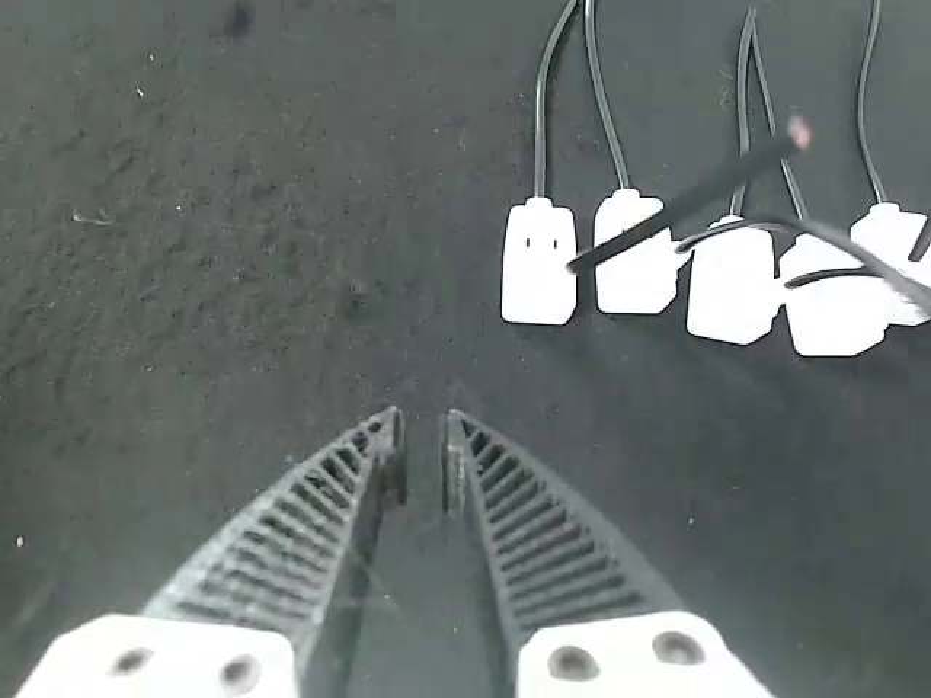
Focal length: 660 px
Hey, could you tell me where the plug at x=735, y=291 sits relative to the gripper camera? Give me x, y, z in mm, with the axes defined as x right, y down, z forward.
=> (118, -20, 282)
